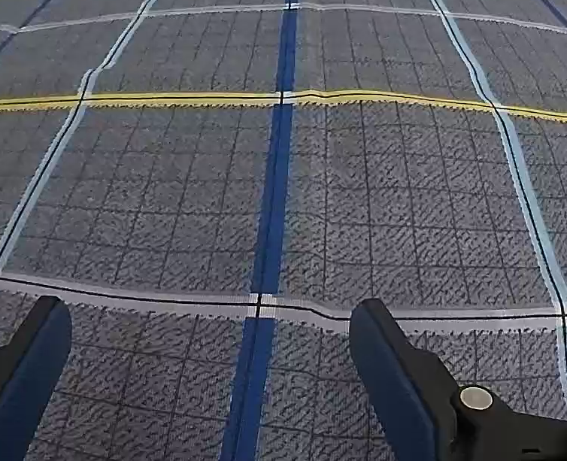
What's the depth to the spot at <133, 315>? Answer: 14.3 cm
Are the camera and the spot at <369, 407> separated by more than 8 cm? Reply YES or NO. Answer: YES
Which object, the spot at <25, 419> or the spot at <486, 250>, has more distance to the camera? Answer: the spot at <486, 250>
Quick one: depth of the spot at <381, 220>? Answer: 16.6 cm
